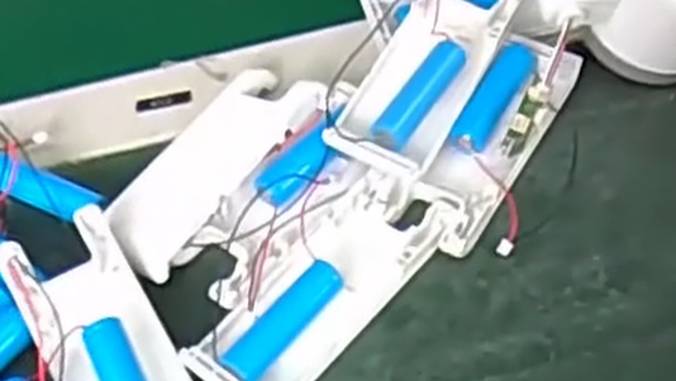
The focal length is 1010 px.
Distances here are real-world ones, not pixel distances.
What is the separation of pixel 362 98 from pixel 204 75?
7.9 cm

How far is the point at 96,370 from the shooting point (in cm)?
32.9

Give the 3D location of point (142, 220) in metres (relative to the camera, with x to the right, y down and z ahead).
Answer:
(-0.071, 0.011, 0.365)

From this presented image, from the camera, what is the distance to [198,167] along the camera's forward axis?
14.91 inches

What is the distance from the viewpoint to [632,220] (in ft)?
1.216

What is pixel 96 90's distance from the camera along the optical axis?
423 mm

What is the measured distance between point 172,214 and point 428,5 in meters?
0.134

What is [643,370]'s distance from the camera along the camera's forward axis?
33.0cm

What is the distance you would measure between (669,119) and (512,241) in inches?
3.49

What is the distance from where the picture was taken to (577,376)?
0.332 meters

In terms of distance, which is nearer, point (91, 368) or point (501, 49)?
point (91, 368)

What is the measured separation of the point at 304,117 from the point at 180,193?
0.190 ft

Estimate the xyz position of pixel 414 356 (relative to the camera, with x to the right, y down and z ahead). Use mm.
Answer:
(26, 57, 342)

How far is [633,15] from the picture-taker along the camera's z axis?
15.04 inches

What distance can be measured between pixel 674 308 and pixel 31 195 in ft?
0.777

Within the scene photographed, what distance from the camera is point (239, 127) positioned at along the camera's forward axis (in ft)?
1.278

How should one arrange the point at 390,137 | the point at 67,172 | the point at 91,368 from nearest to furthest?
the point at 91,368 < the point at 390,137 < the point at 67,172

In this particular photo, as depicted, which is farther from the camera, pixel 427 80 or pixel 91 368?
pixel 427 80

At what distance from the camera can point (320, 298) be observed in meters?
0.351

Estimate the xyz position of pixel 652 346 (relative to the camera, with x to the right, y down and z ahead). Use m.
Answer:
(0.106, 0.052, 0.335)

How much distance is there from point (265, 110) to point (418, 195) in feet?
0.227

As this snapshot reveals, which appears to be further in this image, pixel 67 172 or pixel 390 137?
pixel 67 172

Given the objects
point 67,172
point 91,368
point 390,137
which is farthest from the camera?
point 67,172
